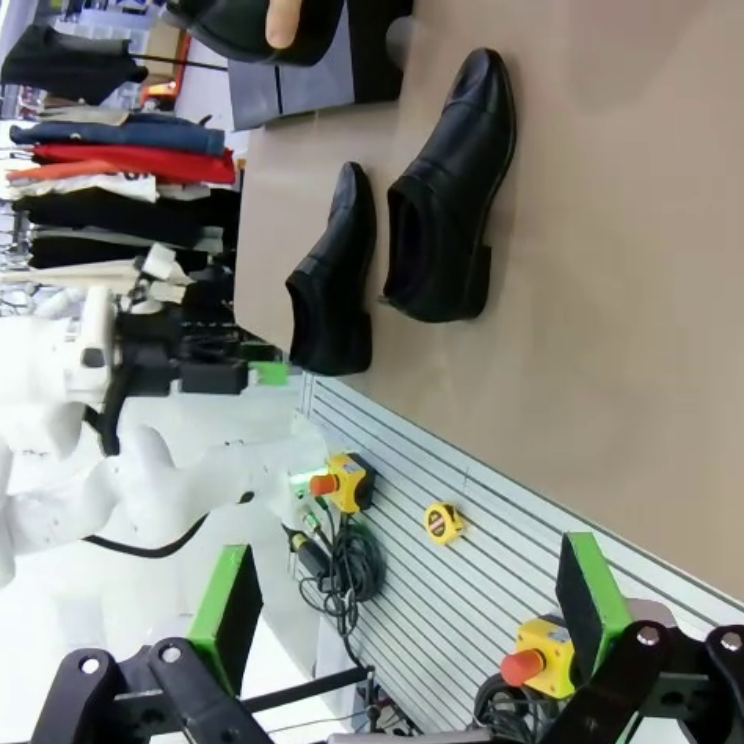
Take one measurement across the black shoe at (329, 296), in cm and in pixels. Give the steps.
True size ≈ 23.0 cm
Endpoints: (326, 374), (333, 196)
Apparent size = √((333 − 326)² + (374 − 196)²) = 178 px
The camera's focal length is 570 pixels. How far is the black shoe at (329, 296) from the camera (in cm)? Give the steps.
Distance = focal length × true size ÷ apparent size = 570 × 23.0 ÷ 178 = 73.7 cm
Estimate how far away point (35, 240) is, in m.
1.638
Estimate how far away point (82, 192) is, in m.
1.604
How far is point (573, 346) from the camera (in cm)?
46.3
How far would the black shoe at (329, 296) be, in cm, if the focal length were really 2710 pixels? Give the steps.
Distance = focal length × true size ÷ apparent size = 2710 × 23.0 ÷ 178 = 350.2 cm
